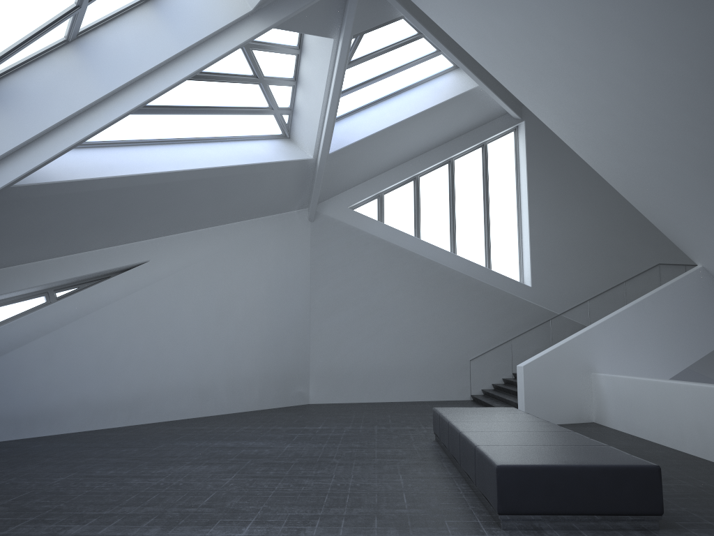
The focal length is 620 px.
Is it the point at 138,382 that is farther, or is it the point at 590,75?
the point at 138,382

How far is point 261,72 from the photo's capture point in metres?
15.1

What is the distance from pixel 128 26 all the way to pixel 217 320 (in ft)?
24.3

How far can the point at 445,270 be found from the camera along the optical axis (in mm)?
20245

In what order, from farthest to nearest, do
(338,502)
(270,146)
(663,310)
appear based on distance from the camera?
(270,146) → (663,310) → (338,502)

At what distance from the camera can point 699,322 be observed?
1542cm

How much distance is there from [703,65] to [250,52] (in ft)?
31.9

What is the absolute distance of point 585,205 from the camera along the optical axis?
21.9 meters

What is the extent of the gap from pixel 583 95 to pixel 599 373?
604 cm

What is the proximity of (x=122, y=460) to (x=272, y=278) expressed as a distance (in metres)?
8.87

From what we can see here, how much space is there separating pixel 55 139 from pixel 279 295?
8.47 m

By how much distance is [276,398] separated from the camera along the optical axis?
17.4 meters

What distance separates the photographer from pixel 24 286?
1188cm

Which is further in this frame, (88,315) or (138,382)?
(138,382)

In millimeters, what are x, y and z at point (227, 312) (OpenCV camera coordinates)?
(-3351, 1147, 16019)

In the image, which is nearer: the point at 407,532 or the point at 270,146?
the point at 407,532

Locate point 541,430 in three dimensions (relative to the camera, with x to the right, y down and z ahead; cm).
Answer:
(240, 211, 804)

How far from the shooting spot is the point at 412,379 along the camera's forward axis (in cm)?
1949

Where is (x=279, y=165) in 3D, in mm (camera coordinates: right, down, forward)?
(-2045, -2730, 16415)

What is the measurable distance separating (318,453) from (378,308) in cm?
1000

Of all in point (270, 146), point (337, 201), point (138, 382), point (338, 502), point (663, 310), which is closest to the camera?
point (338, 502)

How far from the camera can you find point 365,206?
20.5 meters

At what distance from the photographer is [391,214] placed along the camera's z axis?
67.8 ft
